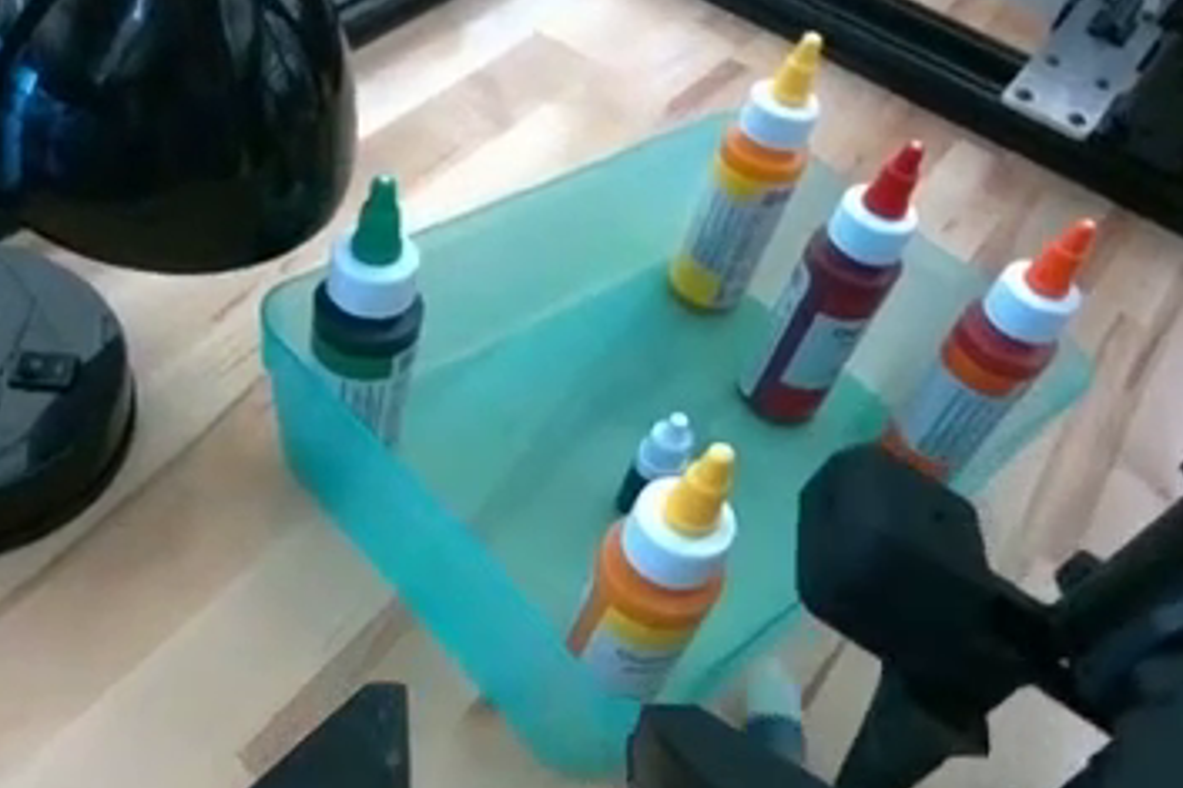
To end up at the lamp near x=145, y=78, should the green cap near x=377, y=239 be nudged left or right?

left

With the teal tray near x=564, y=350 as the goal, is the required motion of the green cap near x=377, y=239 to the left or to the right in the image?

right

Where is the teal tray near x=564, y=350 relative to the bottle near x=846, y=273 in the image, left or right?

left

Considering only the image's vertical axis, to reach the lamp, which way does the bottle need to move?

up

